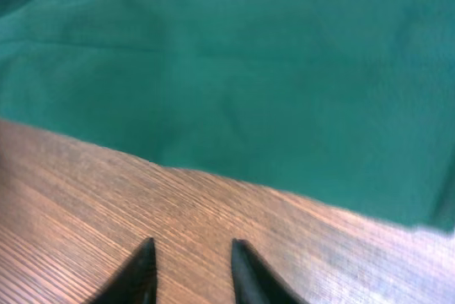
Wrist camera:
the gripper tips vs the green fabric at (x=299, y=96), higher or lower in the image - lower
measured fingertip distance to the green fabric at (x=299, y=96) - 3.4 in
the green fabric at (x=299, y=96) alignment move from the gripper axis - right by 1.9 in / up by 1.6 in
